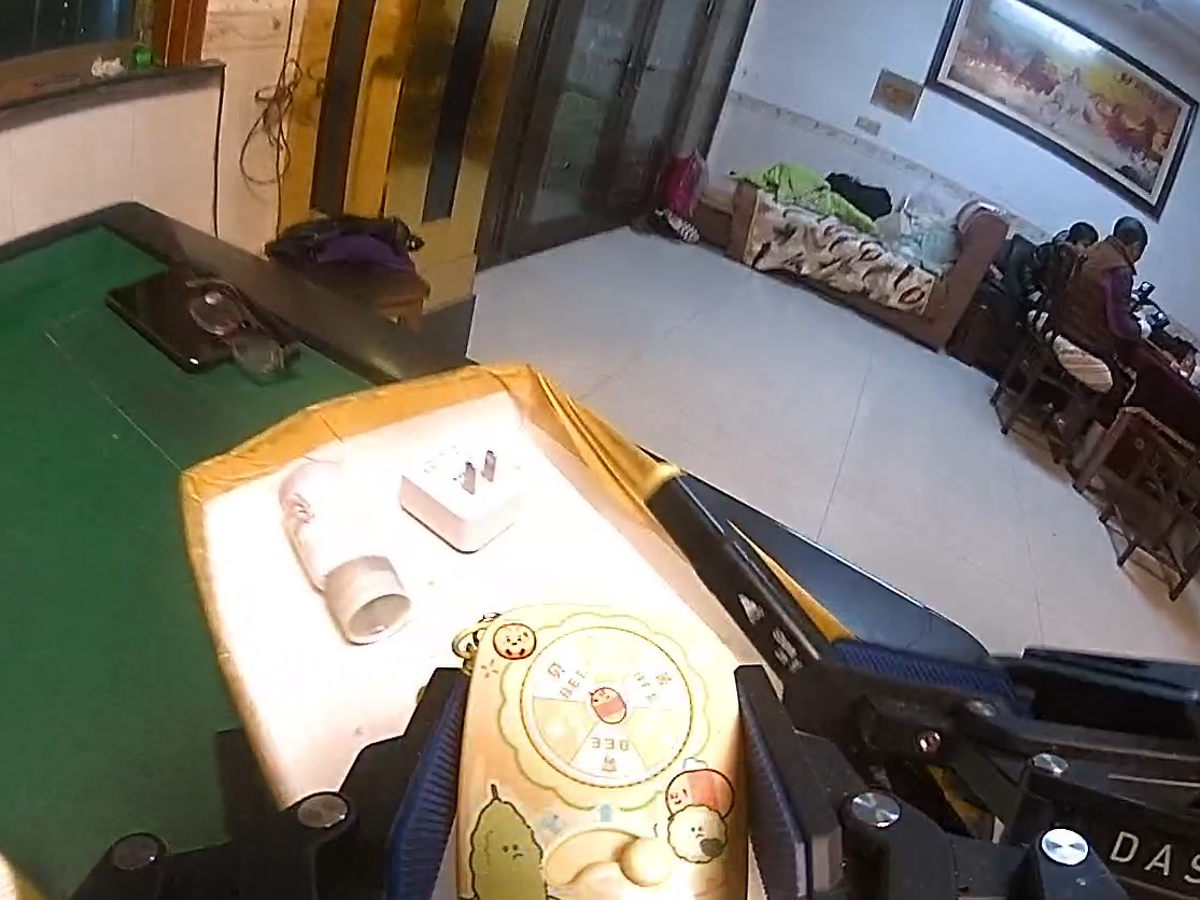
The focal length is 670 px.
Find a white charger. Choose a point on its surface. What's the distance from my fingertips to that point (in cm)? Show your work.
Where the fingertips would meet: pixel (594, 685), depth ~ 13.1 cm
White charger: pixel (464, 496), depth ~ 28.0 cm
Forward = object depth - fingertip depth = 28.0 - 13.1 = 14.9 cm
Right of the fingertips ~ -5.6 cm
Down from the fingertips ~ -4.1 cm
Total distance = sqrt(forward**2 + right**2 + down**2) = sqrt(14.9**2 + (-5.6)**2 + (-4.1)**2) = 16.4 cm
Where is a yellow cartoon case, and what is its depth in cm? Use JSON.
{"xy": [602, 821], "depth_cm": 8.9}
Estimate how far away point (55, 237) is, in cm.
46.4
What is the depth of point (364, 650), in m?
0.238
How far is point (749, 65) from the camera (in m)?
3.760
